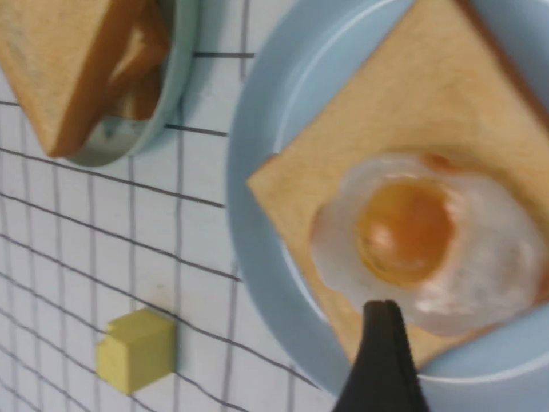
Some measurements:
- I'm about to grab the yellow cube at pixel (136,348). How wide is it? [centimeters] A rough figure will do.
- Approx. 6 cm.
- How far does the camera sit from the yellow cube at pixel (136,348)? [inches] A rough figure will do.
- Approx. 13 in.
